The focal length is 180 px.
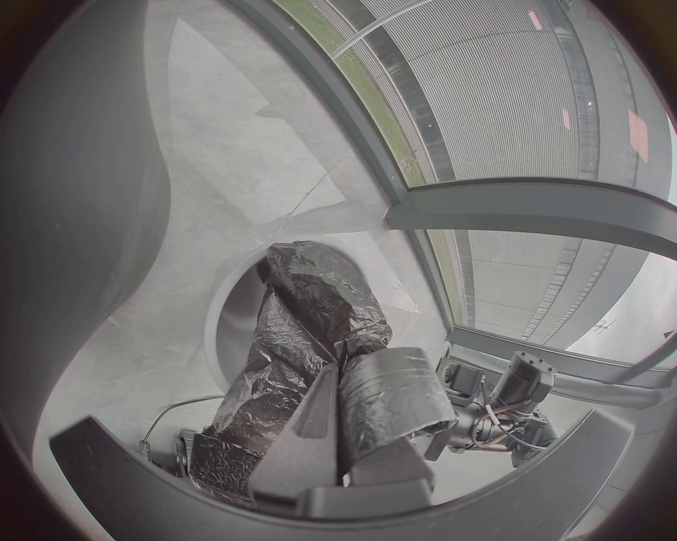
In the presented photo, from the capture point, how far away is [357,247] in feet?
1.94

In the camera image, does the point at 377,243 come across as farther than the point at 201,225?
Yes

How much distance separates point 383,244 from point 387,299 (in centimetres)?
23.5

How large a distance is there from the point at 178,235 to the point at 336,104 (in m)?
0.57

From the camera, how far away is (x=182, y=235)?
0.906 ft

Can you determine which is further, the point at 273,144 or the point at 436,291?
the point at 436,291

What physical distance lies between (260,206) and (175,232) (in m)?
0.19

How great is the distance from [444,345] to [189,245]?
2.02m

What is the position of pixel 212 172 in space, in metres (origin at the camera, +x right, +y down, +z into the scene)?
(-0.253, -0.198, 0.290)

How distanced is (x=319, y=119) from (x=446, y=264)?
0.97 m

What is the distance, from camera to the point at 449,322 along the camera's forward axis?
4.517 ft

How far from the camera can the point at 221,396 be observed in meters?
0.34

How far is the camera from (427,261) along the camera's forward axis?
898 millimetres

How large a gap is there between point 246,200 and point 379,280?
0.53 metres

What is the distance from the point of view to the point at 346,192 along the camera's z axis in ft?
1.73

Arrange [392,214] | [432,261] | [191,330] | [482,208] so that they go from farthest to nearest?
[432,261]
[392,214]
[482,208]
[191,330]

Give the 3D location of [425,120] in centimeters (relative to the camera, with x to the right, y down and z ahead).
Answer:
(25.8, -44.7, 41.0)

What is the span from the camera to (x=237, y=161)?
31.7 centimetres

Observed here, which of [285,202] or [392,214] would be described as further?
[392,214]

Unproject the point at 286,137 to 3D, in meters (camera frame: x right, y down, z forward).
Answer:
(-0.128, -0.329, 0.376)

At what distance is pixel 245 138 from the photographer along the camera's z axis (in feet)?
1.03

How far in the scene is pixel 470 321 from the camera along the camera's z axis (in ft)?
4.32

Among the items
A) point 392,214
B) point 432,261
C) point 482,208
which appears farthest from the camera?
point 432,261
